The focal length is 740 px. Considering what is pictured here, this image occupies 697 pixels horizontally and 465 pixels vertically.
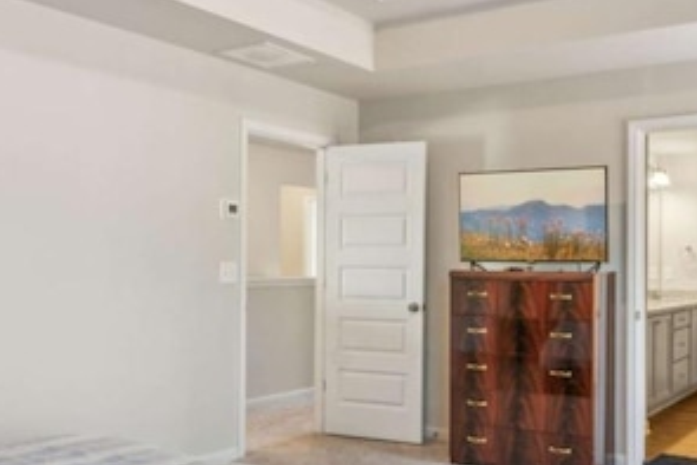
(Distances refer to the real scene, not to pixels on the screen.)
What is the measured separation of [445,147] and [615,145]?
1.19 meters

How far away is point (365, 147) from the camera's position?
513cm

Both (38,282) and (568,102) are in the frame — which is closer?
(38,282)

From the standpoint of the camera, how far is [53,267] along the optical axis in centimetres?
378

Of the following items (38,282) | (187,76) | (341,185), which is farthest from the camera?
(341,185)

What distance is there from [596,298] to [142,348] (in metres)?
2.46

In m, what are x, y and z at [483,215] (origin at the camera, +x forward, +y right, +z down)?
(4.71, 0.87, -0.10)

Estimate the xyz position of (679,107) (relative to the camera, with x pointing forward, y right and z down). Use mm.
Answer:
(4116, 1904, -726)

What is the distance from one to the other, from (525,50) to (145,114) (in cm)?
204

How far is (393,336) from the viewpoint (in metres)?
5.01

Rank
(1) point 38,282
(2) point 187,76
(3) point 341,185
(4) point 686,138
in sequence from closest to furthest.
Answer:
(1) point 38,282
(2) point 187,76
(3) point 341,185
(4) point 686,138

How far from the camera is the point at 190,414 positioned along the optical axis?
433cm

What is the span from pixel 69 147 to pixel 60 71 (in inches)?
13.7

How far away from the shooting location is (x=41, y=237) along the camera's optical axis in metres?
3.74

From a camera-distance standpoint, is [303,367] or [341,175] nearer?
[341,175]

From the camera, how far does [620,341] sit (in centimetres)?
425

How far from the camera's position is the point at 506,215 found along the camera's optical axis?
15.2ft

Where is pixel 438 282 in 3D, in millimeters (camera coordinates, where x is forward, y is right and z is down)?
(5092, 630, 346)

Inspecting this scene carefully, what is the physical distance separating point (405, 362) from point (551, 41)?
2.26 metres

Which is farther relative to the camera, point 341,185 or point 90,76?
point 341,185

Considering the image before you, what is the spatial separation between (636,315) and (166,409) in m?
2.74

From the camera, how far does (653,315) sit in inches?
205

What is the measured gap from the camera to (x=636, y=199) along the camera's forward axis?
424cm
